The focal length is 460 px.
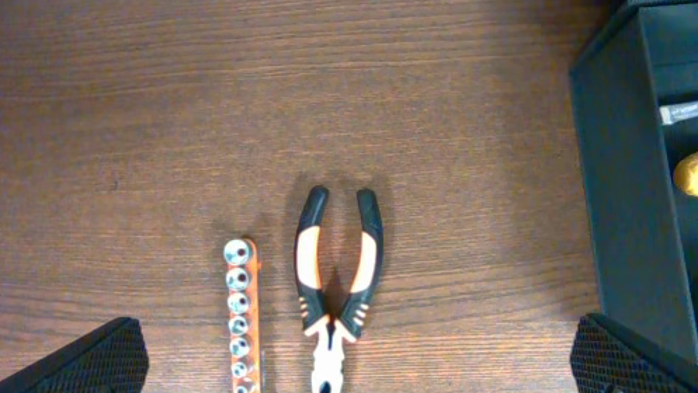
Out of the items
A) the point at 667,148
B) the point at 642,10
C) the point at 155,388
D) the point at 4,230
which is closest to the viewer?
the point at 642,10

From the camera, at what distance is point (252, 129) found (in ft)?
1.021

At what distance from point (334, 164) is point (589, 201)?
162 millimetres

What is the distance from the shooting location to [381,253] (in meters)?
0.278

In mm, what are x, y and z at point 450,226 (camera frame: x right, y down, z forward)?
(64, 19, 288)

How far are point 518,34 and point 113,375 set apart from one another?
300mm

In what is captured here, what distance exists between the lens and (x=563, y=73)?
0.292 m

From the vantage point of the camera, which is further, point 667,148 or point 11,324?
point 11,324

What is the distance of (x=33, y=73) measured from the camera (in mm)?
335

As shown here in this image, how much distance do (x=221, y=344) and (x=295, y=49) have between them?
20.2 centimetres

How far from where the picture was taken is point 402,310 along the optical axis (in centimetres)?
28.5

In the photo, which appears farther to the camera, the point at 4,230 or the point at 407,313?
the point at 4,230

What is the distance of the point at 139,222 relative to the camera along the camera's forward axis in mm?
312

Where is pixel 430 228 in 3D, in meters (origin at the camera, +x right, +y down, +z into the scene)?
(0.052, 0.020, 0.290)

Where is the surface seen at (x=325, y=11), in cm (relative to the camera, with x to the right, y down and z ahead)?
(-1.7, -13.0, 31.6)

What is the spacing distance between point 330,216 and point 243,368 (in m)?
0.105

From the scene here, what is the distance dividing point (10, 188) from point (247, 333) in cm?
20.3

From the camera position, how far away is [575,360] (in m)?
0.096

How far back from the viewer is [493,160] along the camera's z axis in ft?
0.952

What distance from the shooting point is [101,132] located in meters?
0.323

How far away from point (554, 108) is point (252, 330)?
0.777 feet

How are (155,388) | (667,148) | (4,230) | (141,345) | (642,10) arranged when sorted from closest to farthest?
(141,345)
(642,10)
(667,148)
(155,388)
(4,230)

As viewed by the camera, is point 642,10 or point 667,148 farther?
point 667,148
